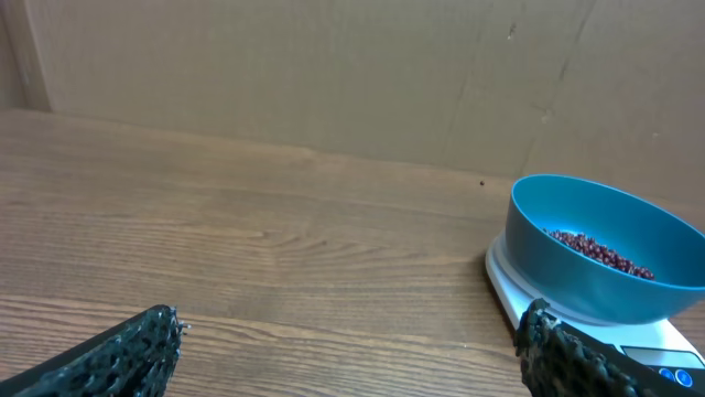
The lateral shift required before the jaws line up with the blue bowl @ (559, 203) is 22.7cm to the right.
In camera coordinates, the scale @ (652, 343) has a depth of 30.5cm.
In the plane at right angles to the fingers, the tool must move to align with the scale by 25.8cm to the right and 17.3cm down.
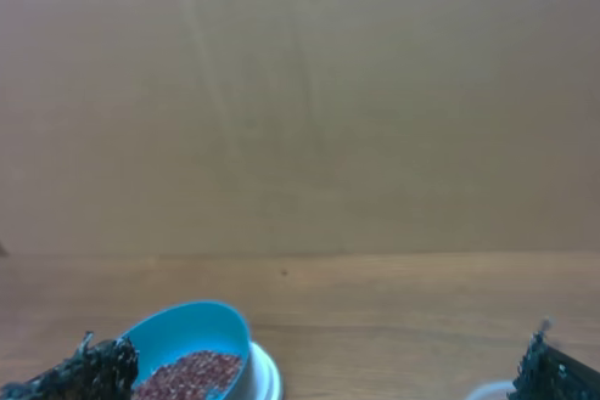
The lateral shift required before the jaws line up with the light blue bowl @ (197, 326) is 15.5cm to the left.
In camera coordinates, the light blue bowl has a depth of 45.2cm.
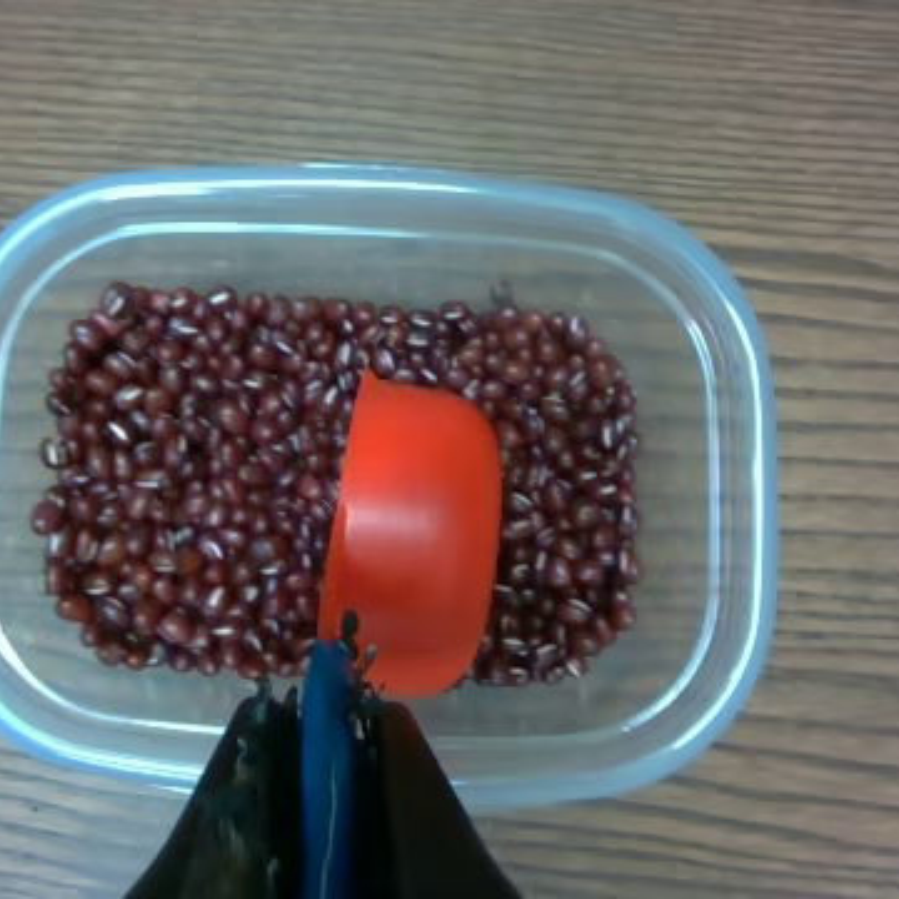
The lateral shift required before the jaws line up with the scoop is 1.0cm to the right.
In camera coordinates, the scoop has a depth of 13.8cm.
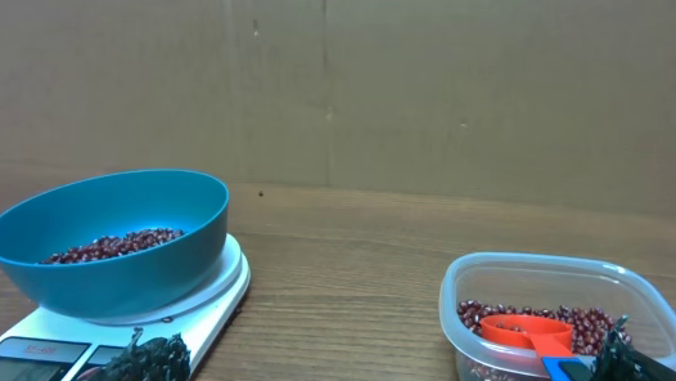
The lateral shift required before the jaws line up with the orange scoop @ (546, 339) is 9.5cm to the right.
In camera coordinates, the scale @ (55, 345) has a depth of 30.9cm.
